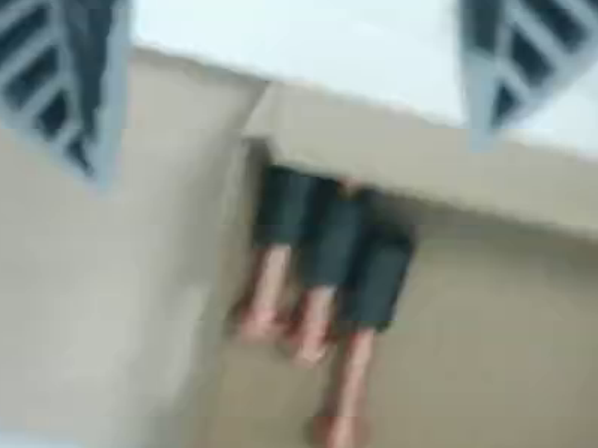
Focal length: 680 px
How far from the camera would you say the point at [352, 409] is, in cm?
~34.2 cm
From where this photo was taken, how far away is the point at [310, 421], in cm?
~36.2 cm
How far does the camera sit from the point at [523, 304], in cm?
~32.1 cm
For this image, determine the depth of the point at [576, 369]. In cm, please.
~32.6 cm
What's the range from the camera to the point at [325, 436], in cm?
~34.7 cm
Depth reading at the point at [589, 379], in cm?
~32.6 cm
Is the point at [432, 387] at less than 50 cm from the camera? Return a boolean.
true
